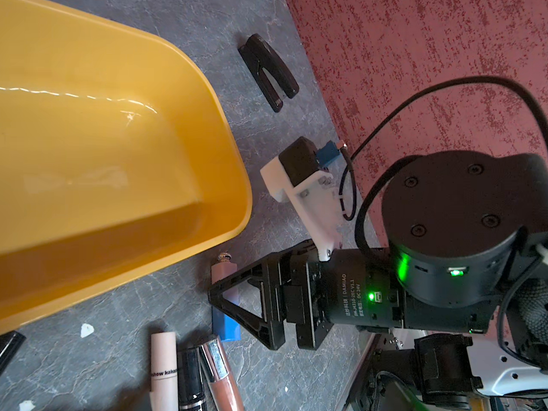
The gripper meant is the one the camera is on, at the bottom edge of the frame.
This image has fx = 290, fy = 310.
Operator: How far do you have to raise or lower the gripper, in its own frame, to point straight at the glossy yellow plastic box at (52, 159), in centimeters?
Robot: up: 4.2cm
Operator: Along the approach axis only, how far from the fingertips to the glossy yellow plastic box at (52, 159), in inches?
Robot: 5.9in
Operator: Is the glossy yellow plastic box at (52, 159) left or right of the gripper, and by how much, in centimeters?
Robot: left: 15.7cm
